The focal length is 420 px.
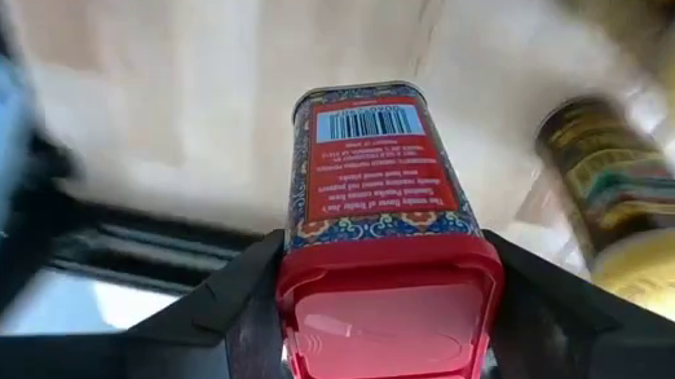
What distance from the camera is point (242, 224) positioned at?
0.314m

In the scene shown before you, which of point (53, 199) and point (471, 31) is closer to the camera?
point (471, 31)

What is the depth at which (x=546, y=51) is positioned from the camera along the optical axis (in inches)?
8.12

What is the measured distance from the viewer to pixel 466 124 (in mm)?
238

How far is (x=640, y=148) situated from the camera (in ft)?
0.604

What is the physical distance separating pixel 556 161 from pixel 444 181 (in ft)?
0.471

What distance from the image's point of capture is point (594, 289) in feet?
0.237

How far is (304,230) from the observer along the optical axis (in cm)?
8.9

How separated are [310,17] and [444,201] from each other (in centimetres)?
15.2

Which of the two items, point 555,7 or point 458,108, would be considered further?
point 458,108

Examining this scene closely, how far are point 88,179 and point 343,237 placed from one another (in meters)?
0.281

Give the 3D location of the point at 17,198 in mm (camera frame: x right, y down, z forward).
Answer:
(-211, 6, 276)

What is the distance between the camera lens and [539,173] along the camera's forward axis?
25.5 centimetres

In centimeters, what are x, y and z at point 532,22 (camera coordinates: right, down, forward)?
(9.4, -8.1, 19.8)

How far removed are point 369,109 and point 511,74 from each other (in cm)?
12.8

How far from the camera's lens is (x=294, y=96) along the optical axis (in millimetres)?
239

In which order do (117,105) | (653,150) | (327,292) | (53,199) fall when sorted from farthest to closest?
(53,199)
(117,105)
(653,150)
(327,292)

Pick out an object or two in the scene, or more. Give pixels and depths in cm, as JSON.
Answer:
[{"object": "red square tin", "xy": [374, 162], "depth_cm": 10.4}]
